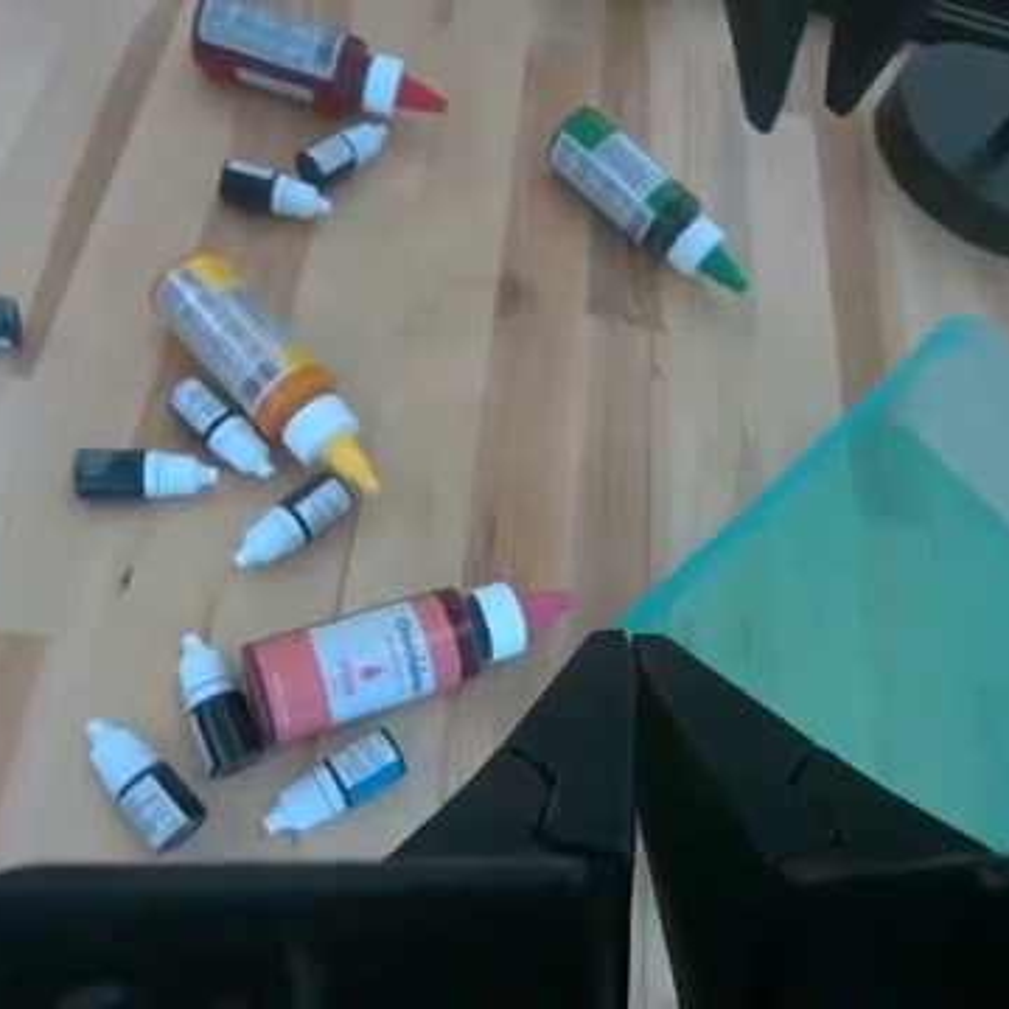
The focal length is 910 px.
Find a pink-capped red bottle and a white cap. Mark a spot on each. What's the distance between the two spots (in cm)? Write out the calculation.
Pink-capped red bottle: pixel (334, 671), depth ~ 30.0 cm
White cap: pixel (497, 601), depth ~ 32.8 cm
Gap across the image ~ 5.6 cm
Depth gap = 32.8 - 30.0 = 2.8 cm
Distance = sqrt(gap across the image**2 + depth gap**2) = sqrt(5.6**2 + 2.8**2) = 6.3 cm
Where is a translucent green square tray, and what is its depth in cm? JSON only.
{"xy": [965, 528], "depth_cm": 43.1}
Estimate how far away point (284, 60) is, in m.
0.42
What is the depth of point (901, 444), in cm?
44.3
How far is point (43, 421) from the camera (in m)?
0.35
